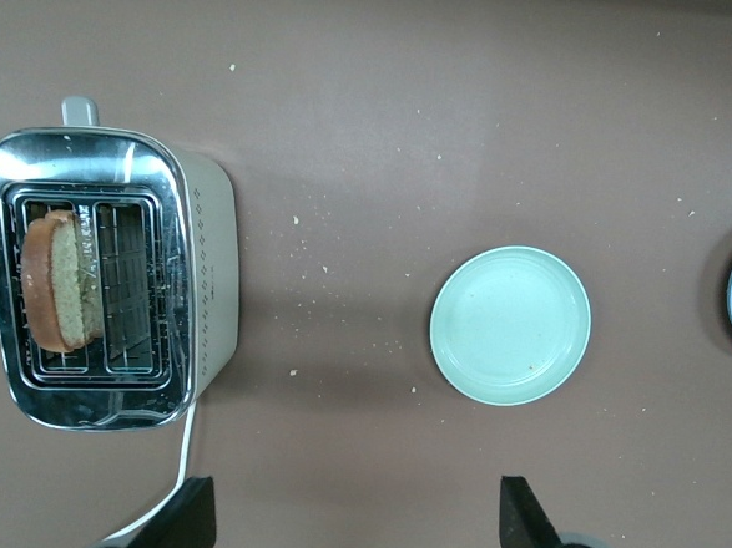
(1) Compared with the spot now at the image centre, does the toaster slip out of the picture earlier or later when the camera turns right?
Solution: earlier
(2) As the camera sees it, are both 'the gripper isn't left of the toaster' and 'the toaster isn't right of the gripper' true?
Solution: yes
